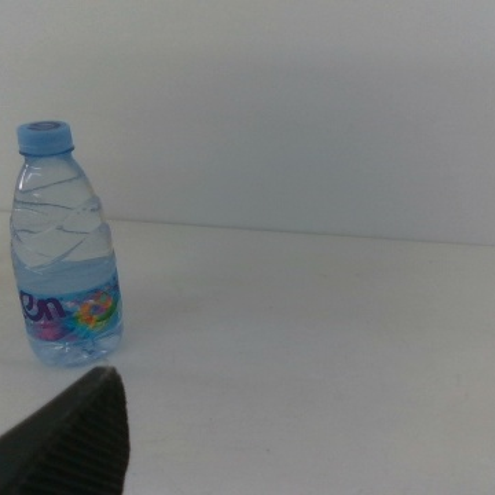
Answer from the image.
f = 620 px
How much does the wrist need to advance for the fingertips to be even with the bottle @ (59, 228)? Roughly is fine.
~27 cm.
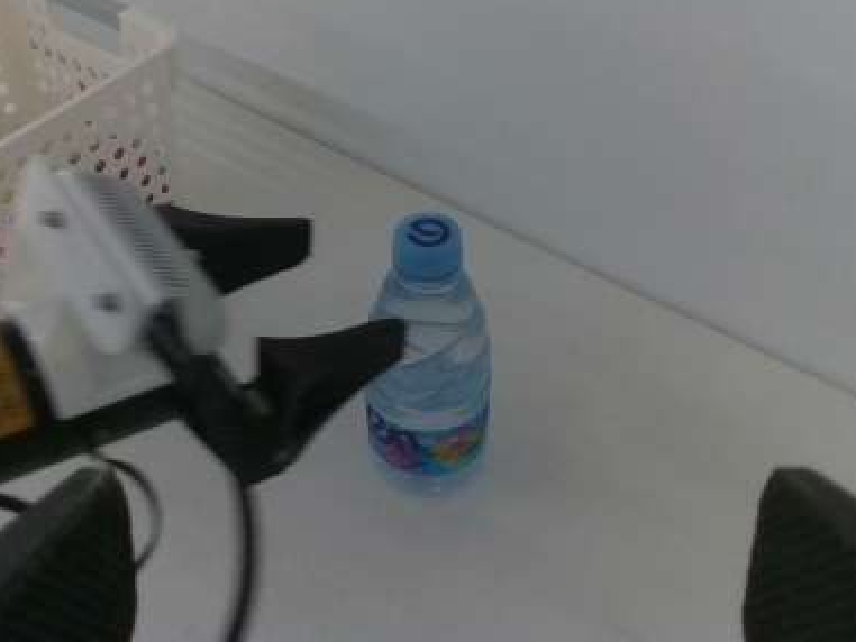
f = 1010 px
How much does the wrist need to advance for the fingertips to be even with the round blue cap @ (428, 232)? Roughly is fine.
~33 cm.
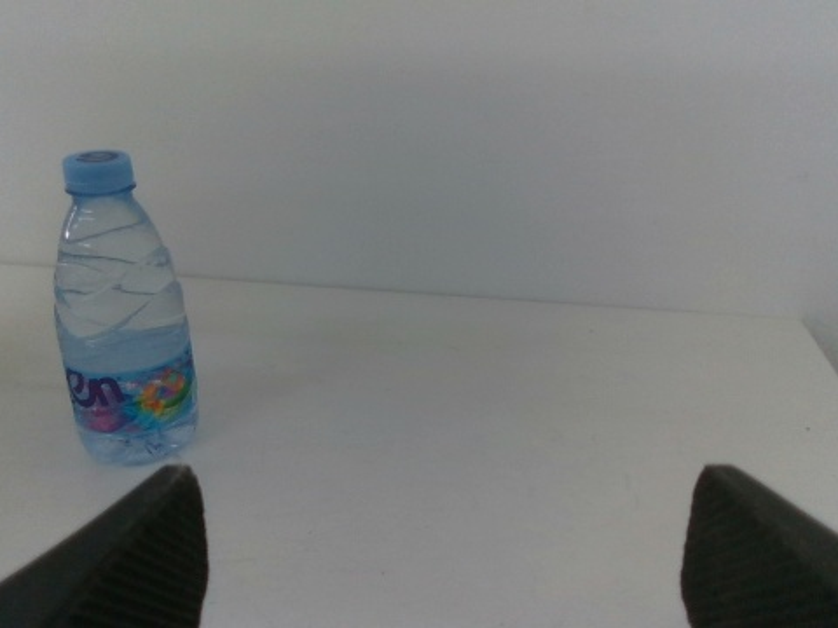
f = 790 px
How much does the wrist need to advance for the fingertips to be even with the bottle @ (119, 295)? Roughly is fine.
~27 cm.
